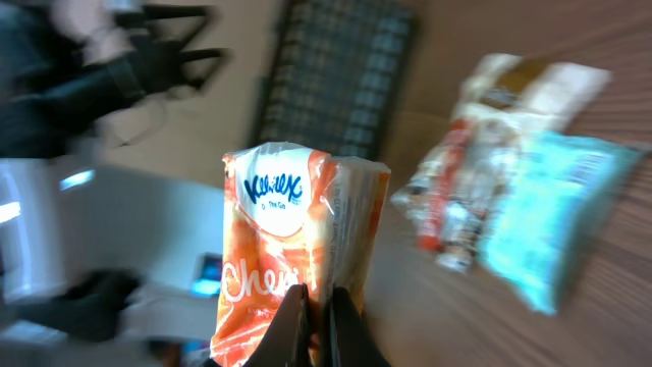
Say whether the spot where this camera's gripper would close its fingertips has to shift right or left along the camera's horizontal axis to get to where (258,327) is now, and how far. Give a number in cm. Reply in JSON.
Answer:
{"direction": "left", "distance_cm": 2.0}

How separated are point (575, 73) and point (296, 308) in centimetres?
32.4

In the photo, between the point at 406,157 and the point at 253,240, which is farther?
the point at 406,157

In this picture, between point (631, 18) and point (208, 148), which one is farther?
point (208, 148)

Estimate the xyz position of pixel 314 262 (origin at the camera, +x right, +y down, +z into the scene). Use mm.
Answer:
(-2, 21, 88)

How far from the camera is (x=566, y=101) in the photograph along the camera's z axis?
27.4 centimetres

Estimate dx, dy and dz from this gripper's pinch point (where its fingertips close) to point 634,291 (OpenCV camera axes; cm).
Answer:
(19.3, 3.3, 10.8)

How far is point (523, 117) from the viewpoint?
30.0cm

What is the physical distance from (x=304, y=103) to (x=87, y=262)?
424 mm

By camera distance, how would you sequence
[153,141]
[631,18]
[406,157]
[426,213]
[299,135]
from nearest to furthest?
[631,18] → [426,213] → [406,157] → [299,135] → [153,141]

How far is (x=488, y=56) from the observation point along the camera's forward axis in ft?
1.361

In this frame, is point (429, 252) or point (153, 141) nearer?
point (429, 252)

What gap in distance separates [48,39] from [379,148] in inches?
20.92

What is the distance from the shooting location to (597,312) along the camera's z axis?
21.9 cm

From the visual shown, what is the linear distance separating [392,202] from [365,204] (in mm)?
493

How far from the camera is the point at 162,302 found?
46.3 centimetres

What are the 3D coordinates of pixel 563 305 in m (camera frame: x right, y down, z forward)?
(0.178, 0.091, 0.241)

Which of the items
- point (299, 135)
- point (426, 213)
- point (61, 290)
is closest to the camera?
point (426, 213)

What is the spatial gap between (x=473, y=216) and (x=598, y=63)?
16.4 cm

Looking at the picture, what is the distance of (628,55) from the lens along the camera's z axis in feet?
0.804

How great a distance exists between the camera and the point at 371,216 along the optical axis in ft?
0.329

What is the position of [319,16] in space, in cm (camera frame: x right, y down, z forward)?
(-0.7, -29.1, 58.0)

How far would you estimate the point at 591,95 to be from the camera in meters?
0.264

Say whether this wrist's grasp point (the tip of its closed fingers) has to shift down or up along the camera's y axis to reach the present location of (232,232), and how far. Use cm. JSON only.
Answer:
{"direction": "up", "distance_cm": 1.9}

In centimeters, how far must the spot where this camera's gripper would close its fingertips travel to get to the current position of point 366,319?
50.5

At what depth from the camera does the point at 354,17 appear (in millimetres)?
592

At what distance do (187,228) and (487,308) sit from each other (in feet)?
10.082
